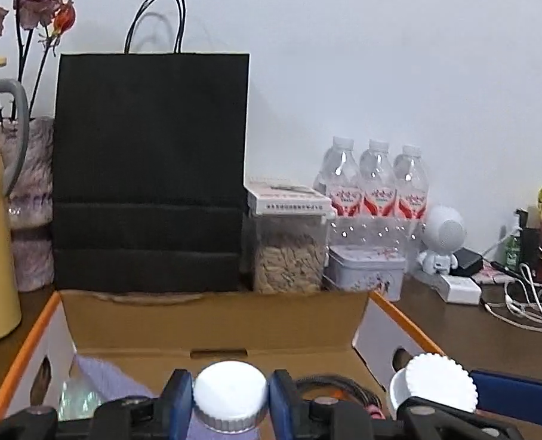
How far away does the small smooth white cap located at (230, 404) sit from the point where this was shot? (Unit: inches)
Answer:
Along the camera's viewing axis, the small smooth white cap located at (230, 404) is 5.3 inches out.
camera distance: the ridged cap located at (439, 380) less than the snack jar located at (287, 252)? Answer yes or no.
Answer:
Yes.
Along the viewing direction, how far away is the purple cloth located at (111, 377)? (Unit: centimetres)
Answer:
Along the camera's viewing axis, the purple cloth located at (111, 377) is 29.0 centimetres out.
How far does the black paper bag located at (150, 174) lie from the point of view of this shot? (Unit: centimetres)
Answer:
The distance from the camera to the black paper bag located at (150, 174) is 55.5 centimetres.
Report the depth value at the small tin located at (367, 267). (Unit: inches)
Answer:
The camera sees the small tin located at (367, 267) at a depth of 24.2 inches.
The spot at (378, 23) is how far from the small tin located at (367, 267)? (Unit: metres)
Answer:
As the crow flies, the small tin located at (367, 267) to the spot at (378, 23) is 0.404 metres.
